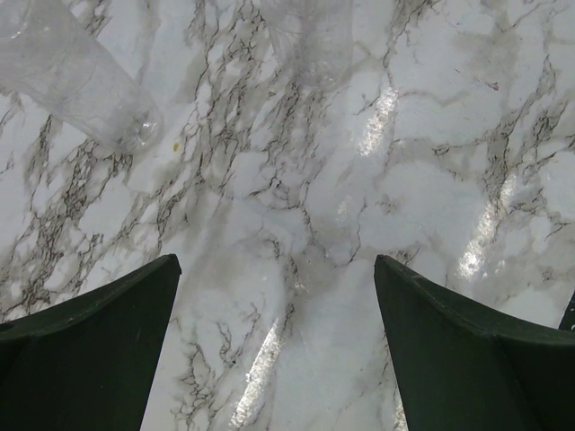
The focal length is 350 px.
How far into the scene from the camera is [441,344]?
85 millimetres

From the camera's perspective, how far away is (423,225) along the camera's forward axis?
269 millimetres

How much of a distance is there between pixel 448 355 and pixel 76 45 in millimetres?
252

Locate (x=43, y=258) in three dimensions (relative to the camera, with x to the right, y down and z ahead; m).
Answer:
(-0.224, 0.035, 0.317)

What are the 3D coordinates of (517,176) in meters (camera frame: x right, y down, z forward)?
(0.172, -0.033, 0.265)

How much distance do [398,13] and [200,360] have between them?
0.338 meters

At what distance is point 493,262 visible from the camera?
0.256m

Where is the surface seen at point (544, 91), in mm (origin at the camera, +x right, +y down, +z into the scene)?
(200, -101, 274)

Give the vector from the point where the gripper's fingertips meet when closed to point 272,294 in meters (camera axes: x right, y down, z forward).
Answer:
(-0.007, 0.040, 0.128)

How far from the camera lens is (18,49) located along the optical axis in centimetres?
18.5

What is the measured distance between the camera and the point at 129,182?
31.7 centimetres

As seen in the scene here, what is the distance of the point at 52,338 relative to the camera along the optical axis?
2.87 inches

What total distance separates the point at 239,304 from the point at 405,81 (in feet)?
0.755

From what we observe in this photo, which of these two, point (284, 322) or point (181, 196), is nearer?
point (284, 322)

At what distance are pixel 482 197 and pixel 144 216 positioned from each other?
0.278 m

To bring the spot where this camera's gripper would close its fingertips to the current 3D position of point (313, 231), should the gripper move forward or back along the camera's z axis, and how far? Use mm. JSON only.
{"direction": "forward", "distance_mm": 133}

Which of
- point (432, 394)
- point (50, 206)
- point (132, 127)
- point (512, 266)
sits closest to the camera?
point (432, 394)

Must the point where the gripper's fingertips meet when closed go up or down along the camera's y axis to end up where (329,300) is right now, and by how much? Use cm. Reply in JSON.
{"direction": "down", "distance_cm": 4.3}

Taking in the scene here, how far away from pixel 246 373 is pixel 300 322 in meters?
0.057

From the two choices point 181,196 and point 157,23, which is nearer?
point 181,196

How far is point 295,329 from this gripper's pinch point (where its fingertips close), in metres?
0.137

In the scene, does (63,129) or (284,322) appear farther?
(63,129)

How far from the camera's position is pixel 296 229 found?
0.284 meters

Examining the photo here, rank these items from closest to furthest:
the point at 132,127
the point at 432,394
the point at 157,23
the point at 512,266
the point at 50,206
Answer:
the point at 432,394, the point at 512,266, the point at 132,127, the point at 50,206, the point at 157,23

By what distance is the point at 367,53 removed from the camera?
0.999 feet

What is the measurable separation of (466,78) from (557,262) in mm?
158

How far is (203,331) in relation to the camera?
11.04 inches
